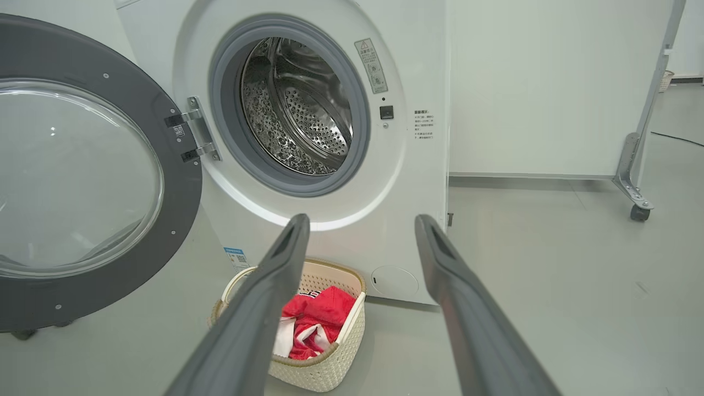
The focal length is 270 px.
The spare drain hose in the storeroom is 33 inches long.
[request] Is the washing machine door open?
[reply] Yes, the washing machine door is open.
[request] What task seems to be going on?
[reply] The gripper seems to be loading laundry from a basket into a washing machine.
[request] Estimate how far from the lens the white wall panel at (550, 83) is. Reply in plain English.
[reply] Maybe 817 mm.
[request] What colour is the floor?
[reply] The floor is grey.
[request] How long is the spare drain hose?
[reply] The spare drain hose is 33 inches long.
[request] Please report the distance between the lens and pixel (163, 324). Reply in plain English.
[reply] The camera is 762 mm from pixel (163, 324).
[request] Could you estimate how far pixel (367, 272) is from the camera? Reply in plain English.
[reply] Somewhere near 661 mm.
